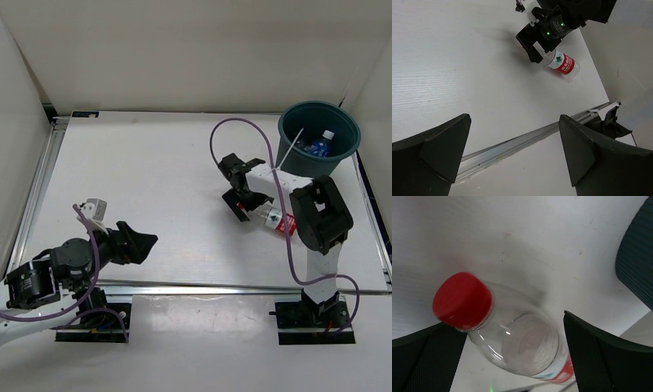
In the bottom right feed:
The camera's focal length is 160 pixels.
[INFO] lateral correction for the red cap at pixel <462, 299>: Left: 0.027 m
